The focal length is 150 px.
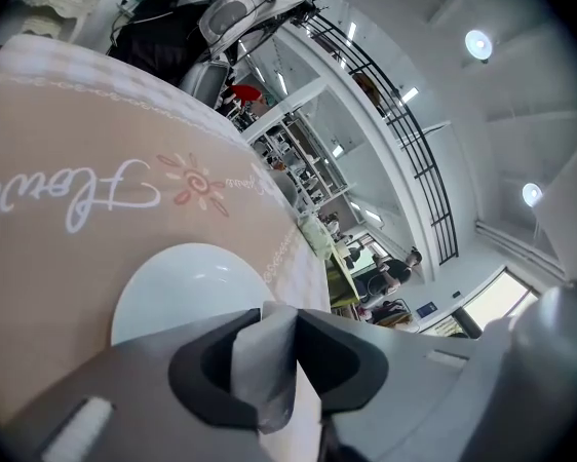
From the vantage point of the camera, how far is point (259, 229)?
0.840 feet

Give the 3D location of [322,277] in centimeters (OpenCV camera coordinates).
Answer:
(10.3, 13.9, 44.7)

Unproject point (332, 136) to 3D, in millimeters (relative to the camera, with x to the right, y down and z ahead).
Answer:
(1197, -2555, 3766)

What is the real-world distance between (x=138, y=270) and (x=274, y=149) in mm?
3294

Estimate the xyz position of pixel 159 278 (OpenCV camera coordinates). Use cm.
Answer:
(-7.9, 3.0, 7.5)

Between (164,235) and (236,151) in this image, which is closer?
(164,235)

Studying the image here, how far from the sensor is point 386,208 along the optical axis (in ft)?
11.636

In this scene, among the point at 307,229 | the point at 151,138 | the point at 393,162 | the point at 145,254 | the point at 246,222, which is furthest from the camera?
the point at 393,162

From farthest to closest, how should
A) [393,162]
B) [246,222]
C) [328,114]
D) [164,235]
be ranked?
1. [328,114]
2. [393,162]
3. [246,222]
4. [164,235]

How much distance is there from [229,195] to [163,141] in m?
0.120

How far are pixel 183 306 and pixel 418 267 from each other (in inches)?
181.32

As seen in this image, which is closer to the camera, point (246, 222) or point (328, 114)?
point (246, 222)

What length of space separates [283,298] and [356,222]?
4.787 m

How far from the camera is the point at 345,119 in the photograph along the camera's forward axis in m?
2.688

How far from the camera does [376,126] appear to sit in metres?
2.331

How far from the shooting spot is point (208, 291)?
10.8cm

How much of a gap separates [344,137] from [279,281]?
13.482ft

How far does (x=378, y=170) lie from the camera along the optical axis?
2.871m

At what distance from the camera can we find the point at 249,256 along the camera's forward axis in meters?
0.193

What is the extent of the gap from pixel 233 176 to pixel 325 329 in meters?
0.290

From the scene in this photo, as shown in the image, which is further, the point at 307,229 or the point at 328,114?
the point at 328,114

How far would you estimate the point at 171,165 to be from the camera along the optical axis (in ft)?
0.472

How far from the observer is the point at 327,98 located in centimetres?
260.7
